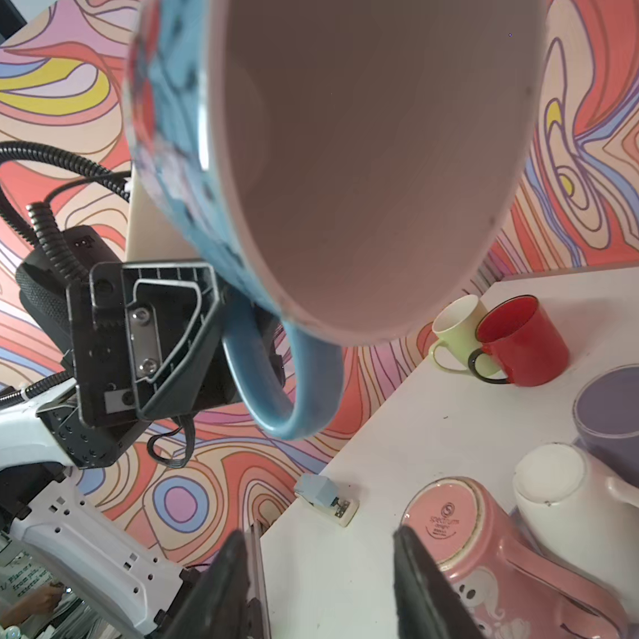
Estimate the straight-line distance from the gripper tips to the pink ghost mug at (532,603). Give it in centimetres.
25.8 cm
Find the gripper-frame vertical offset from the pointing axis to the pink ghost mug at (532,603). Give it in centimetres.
down 18.7 cm
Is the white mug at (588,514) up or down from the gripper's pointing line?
down
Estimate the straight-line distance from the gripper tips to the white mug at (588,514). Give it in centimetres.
24.4 cm
